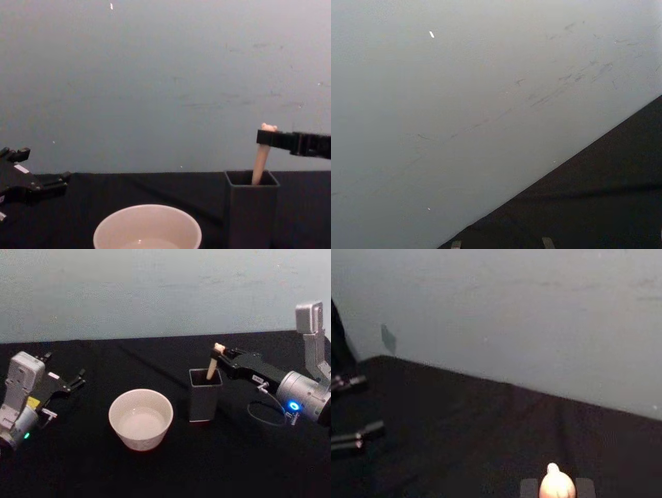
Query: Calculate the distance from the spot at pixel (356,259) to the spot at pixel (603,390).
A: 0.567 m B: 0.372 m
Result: A: 0.567 m
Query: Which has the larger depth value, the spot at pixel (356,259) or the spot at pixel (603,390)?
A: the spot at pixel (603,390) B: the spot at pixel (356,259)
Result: B: the spot at pixel (356,259)
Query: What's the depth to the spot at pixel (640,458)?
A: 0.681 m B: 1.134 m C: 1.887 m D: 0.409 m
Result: D: 0.409 m
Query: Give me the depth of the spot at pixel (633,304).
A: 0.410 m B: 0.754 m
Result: A: 0.410 m
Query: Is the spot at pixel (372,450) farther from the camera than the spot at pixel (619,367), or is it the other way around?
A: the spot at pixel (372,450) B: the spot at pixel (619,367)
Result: A: the spot at pixel (372,450)
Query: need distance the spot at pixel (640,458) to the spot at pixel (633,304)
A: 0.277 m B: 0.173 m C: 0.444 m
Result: B: 0.173 m
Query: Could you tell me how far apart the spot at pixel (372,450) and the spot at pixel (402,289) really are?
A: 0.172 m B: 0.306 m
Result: B: 0.306 m
